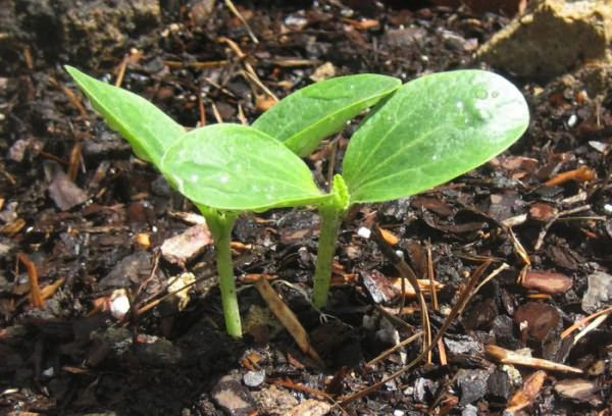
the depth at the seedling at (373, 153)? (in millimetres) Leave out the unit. 221
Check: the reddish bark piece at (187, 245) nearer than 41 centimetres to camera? yes
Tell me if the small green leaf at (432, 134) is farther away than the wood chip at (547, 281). no
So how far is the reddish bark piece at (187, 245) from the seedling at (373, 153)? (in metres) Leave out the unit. 0.067
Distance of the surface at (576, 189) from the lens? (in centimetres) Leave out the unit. 27.6
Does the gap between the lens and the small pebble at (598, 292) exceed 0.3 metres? no
